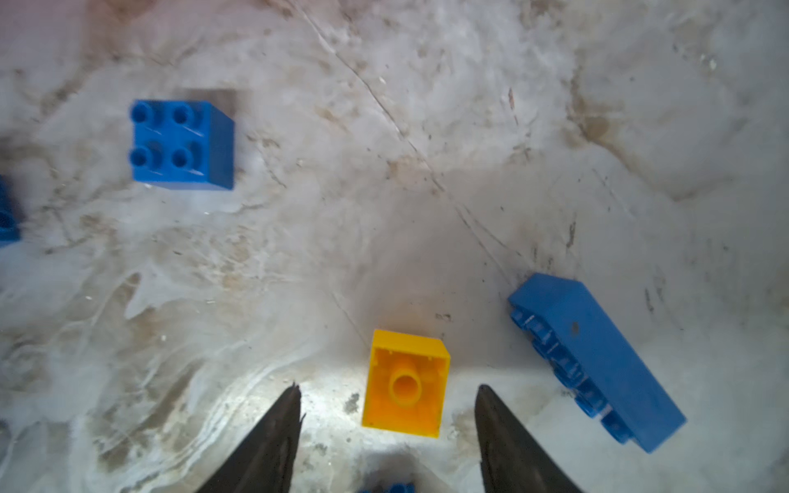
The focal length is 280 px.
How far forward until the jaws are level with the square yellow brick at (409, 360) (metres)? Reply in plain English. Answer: The axial distance from the jaws to the square yellow brick at (409, 360) is 0.02 metres.
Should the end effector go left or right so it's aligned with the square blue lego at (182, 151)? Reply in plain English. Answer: The lateral correction needed for the square blue lego at (182, 151) is to the left.
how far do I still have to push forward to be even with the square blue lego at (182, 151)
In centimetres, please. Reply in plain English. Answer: Ignoring sideways offset, the square blue lego at (182, 151) is ahead of the fingertips along the approach axis by 5 centimetres.
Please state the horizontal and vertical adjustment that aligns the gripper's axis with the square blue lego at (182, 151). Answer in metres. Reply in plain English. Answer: Aligning the claw with the square blue lego at (182, 151) in the gripper's own frame takes 0.08 metres left and 0.07 metres up.
